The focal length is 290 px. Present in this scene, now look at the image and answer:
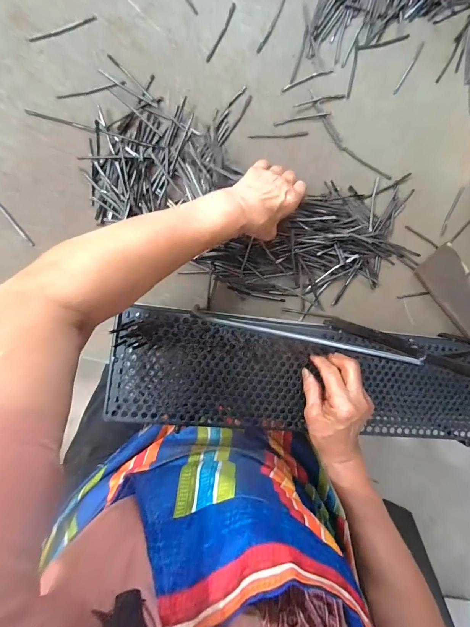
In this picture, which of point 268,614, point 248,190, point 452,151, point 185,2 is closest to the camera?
point 268,614

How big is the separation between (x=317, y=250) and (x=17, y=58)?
51.0 cm

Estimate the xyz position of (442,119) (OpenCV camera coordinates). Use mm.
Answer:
(368, -346, 450)

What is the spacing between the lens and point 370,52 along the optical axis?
0.432 m

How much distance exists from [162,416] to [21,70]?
0.517 meters

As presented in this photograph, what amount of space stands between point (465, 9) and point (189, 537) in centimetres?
84.5

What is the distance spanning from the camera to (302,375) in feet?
1.312

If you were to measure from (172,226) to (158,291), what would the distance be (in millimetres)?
181

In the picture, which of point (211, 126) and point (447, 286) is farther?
point (447, 286)

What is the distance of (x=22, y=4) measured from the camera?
386mm

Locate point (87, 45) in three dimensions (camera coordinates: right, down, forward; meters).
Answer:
(-0.211, -0.389, 0.397)

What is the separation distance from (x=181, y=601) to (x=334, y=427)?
207 mm

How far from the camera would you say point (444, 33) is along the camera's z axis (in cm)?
43.2

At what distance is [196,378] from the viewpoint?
0.397m

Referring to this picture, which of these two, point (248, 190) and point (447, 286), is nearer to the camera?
point (248, 190)

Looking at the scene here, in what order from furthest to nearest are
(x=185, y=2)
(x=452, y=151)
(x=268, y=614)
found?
(x=452, y=151) > (x=185, y=2) > (x=268, y=614)

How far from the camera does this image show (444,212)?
0.471 meters

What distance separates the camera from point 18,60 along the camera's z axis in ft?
1.304

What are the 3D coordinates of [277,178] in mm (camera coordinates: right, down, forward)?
(57, -182, 365)

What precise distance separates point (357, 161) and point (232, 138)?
212 mm

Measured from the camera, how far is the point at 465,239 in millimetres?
482

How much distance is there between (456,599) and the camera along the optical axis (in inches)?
41.34
